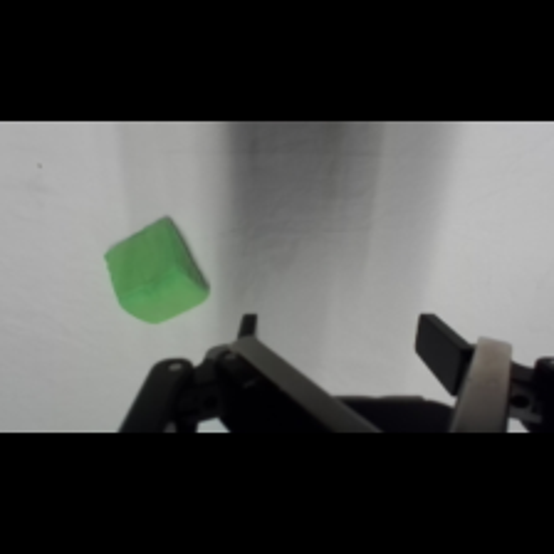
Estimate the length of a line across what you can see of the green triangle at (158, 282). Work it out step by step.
Physical size ≈ 9.3 cm
Endpoints: (133, 236), (175, 314)
Apparent size = sqrt((175 - 133)^2 + (314 - 236)^2) = 89 px
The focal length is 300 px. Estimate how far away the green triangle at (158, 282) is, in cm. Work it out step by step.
Depth = focal length * physical size / apparent size = 300 * 9.3 / 89 = 31.3 cm
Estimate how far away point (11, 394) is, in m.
0.376
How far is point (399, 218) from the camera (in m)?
0.344
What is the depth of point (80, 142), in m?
0.292
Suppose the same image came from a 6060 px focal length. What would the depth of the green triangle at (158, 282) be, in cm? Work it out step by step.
Depth = focal length * physical size / apparent size = 6060 * 9.3 / 89 = 633.2 cm
